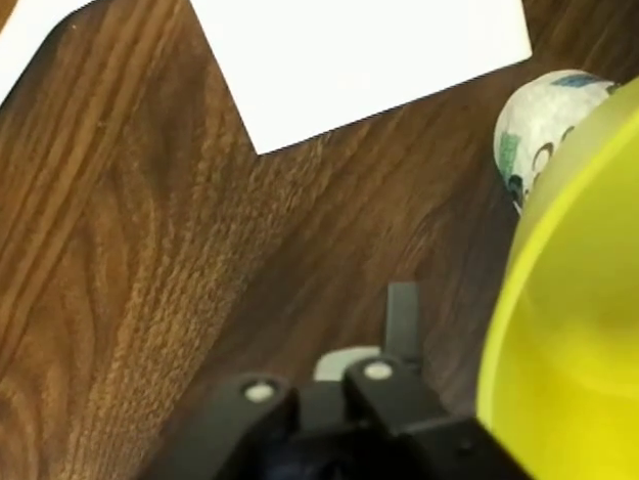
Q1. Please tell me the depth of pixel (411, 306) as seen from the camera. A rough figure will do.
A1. 148 mm

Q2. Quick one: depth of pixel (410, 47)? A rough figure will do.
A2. 305 mm

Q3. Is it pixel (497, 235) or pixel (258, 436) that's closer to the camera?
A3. pixel (258, 436)

